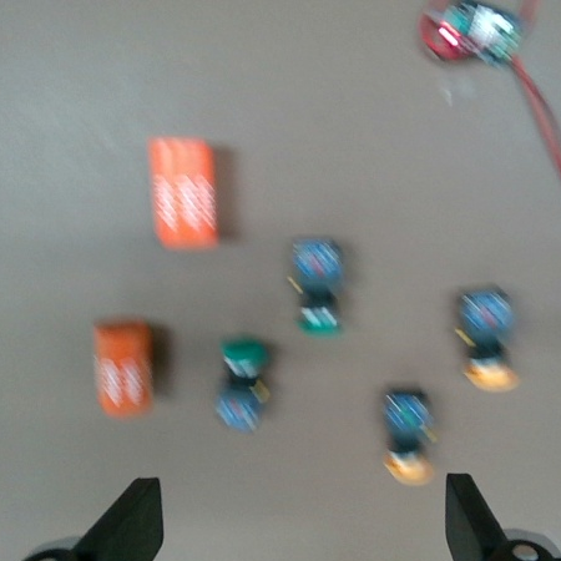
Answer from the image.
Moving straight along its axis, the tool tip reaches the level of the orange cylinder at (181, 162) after 0.225 meters.
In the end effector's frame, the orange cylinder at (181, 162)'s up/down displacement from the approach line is 0.154 meters up.
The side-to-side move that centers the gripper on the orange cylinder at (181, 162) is 0.111 meters left.
